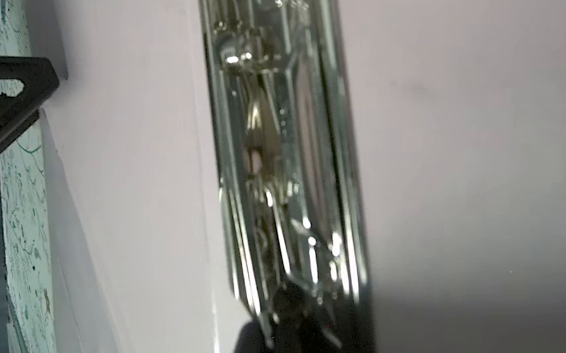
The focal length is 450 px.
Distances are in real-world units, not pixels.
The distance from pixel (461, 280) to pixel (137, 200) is 0.123 m.
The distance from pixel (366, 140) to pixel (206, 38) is 0.043 m.
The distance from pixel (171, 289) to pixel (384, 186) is 0.100 m.
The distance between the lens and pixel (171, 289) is 0.151 m.
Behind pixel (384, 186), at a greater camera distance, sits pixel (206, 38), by 0.021 m.
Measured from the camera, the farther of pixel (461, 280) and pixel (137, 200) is pixel (137, 200).
